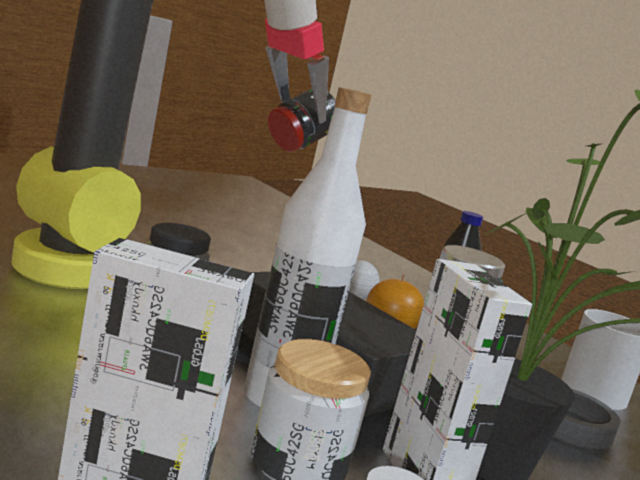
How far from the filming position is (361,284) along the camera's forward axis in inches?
40.10

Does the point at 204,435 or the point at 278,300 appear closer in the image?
the point at 204,435

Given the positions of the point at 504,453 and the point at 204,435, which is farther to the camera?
the point at 504,453

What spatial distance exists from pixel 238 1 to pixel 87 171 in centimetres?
441.6

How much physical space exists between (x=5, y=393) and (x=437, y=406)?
14.01 inches

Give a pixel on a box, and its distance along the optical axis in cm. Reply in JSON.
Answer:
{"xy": [455, 373], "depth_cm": 56.0}

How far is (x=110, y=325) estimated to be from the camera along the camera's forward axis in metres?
0.461

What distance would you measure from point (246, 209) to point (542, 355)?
2.842ft

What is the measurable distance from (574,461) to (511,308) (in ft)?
0.893

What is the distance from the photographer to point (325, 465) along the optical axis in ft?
1.838

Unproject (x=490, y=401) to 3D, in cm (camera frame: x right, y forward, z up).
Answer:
(13.2, 56.1, -12.5)

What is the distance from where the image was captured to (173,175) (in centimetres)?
156.9

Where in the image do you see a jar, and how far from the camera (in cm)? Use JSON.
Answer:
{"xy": [299, 121], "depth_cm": 111.9}

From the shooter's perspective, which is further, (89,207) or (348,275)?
(89,207)

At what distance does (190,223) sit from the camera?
123.4 cm

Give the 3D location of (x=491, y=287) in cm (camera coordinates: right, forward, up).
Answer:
(13.3, 56.2, -3.7)

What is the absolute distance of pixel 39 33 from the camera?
3.867m

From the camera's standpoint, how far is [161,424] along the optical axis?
47.2 centimetres

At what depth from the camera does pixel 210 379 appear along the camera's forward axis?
46.1 centimetres
